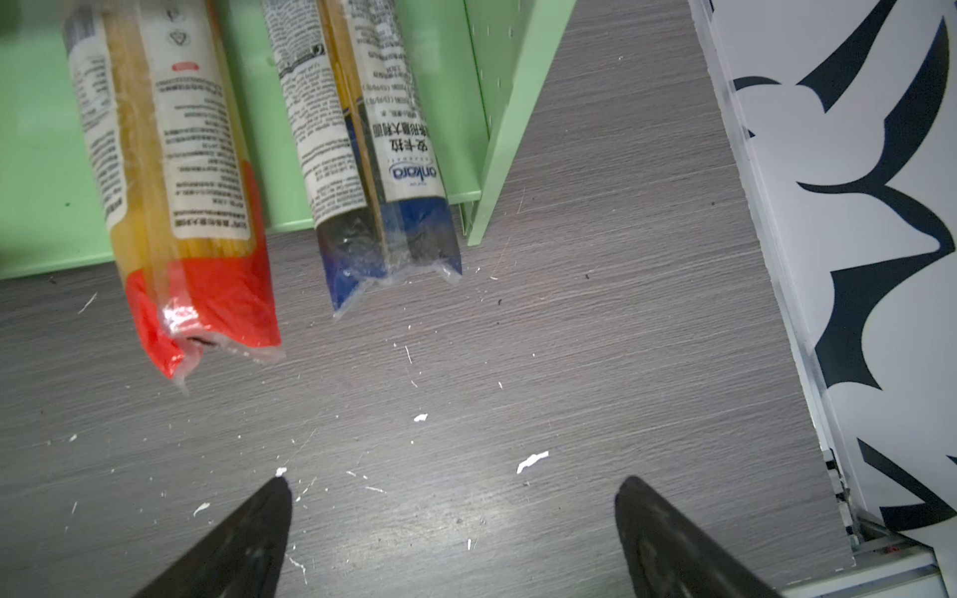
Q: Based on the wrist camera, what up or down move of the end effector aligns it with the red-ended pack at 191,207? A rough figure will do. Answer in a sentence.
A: The tool-frame vertical offset from the gripper line to the red-ended pack at 191,207 comes out to 0.05 m up.
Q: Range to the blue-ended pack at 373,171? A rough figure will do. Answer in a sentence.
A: The estimated depth of the blue-ended pack at 373,171 from the camera is 0.18 m.
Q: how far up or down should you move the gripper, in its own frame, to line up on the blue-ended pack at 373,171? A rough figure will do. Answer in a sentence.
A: Seen from the wrist camera, the blue-ended pack at 373,171 sits off the gripper axis vertically, at 0.06 m up.
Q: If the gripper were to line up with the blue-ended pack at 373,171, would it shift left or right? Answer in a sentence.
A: Compared with the jaws, the blue-ended pack at 373,171 is off to the left.
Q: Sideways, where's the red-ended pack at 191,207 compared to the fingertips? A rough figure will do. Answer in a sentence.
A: Seen from the wrist camera, the red-ended pack at 191,207 is offset from the fingertips by 0.13 m left.
